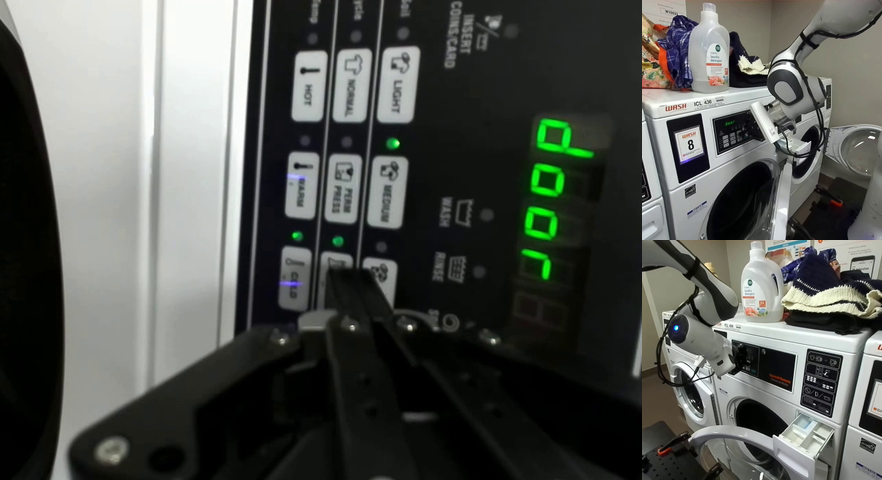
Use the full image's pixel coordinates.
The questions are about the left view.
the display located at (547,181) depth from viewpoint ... 0.153 meters
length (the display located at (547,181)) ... 0.065 meters
